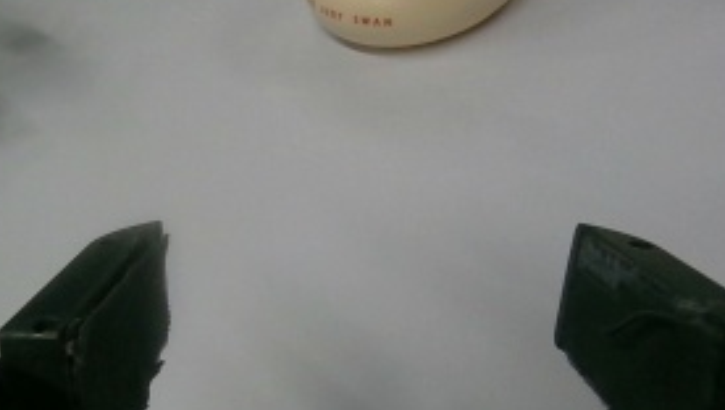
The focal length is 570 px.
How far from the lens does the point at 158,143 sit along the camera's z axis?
0.843ft

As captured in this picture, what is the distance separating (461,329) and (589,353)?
7.9 centimetres

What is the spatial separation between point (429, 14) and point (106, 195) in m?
0.157

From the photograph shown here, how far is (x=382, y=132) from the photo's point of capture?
0.231m

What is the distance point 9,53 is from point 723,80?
0.384 meters

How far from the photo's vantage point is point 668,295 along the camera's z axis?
0.077m

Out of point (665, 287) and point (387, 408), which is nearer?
point (665, 287)

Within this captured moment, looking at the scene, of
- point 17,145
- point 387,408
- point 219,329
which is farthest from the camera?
point 17,145

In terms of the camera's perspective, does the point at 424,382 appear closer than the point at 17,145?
Yes

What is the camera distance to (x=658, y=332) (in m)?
0.078

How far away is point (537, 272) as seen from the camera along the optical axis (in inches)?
6.96

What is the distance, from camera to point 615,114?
0.211 metres

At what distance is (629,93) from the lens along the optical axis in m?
0.217

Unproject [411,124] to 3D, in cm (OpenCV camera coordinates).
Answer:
(1.8, -3.1, 23.0)

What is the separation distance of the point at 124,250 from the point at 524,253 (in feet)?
0.428

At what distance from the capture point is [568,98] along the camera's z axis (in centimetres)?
22.1

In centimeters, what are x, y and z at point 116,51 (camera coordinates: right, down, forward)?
(-14.3, -8.9, 32.2)

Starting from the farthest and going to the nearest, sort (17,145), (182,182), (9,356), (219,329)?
(17,145) → (182,182) → (219,329) → (9,356)

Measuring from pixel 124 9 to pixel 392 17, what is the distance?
20.4 centimetres

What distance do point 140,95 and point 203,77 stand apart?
0.035m

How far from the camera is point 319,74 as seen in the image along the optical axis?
264 mm

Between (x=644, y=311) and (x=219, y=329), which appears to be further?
(x=219, y=329)

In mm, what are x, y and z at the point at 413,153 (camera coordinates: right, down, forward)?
(18, -19, 219)
